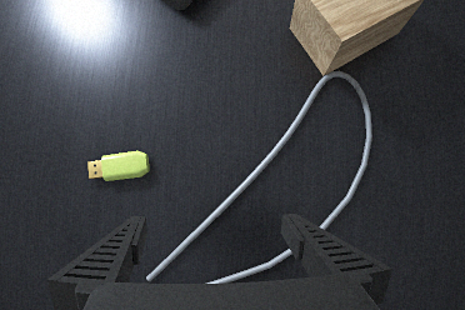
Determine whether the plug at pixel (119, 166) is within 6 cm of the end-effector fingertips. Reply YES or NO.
NO
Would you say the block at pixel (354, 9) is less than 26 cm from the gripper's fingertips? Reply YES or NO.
YES
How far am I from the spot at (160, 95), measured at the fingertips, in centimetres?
12.0
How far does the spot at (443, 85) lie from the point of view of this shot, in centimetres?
20.6
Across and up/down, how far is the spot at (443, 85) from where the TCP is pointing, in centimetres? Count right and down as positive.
[18.2, -6.8]
